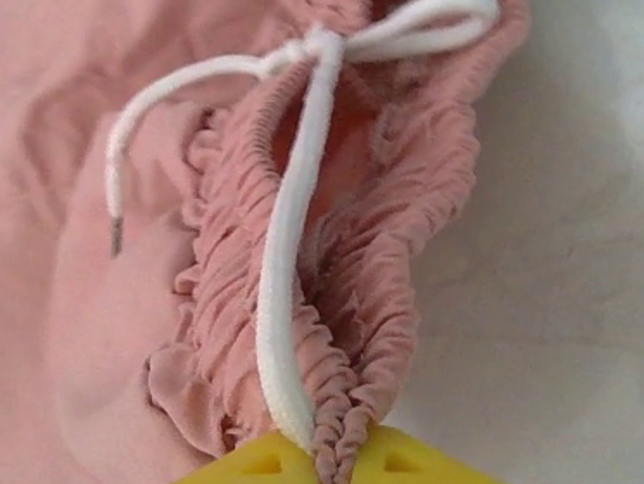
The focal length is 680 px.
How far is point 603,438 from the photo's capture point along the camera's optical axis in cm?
21.1

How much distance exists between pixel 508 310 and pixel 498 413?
0.04 meters

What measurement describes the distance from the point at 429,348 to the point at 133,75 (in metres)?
0.15

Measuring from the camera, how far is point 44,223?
31.5 cm

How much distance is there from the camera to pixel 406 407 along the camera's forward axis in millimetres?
247

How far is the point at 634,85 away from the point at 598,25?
0.070 feet

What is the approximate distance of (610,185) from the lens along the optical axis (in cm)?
20.2

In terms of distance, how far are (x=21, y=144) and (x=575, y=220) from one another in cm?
23.8

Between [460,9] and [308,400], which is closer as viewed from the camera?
[308,400]

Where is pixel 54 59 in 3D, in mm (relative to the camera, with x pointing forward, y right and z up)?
(288, -115, 79)

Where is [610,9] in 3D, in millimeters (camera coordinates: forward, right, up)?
(197, 85, 69)

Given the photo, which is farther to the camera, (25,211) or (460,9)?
(25,211)

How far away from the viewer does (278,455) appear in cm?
8.3

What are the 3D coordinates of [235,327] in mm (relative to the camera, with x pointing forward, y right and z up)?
(116, -15, -14)

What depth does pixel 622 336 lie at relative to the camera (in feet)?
0.67

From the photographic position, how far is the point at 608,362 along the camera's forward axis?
0.21 m

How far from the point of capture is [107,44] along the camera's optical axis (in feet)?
0.86

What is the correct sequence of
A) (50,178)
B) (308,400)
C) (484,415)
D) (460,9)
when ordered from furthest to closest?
(50,178) > (484,415) > (460,9) > (308,400)

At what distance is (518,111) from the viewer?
215 mm

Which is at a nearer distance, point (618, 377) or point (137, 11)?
point (618, 377)

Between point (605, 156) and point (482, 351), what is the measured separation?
2.95 inches

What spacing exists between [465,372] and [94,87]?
0.601ft

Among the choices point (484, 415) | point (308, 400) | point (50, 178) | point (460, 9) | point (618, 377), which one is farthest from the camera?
point (50, 178)
